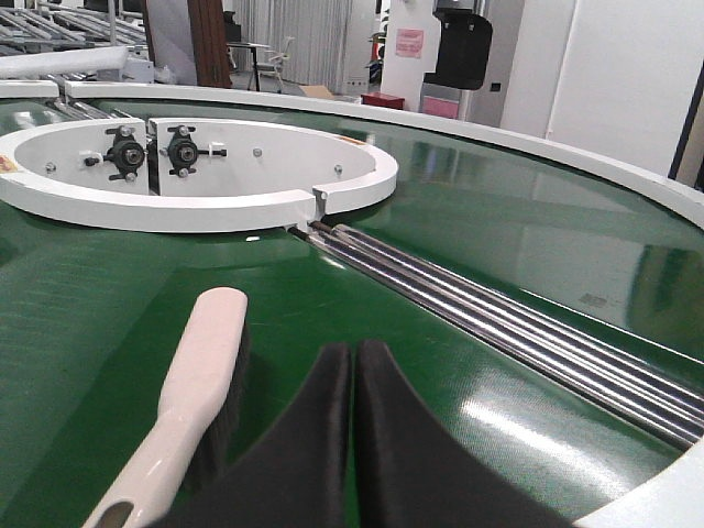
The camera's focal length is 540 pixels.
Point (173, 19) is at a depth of 2.094 m.
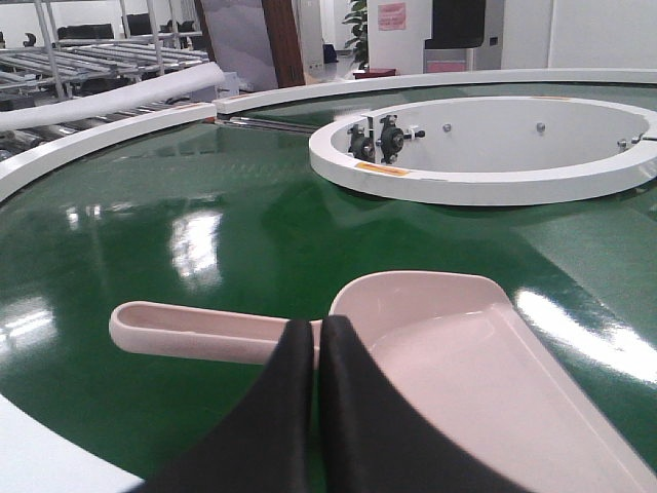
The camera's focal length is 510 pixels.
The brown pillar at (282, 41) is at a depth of 1.970 m.
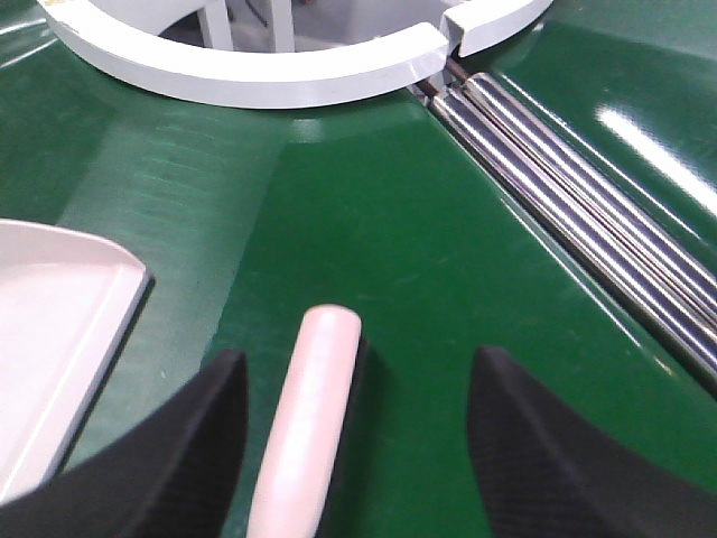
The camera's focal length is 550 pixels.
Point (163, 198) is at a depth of 0.464 m.
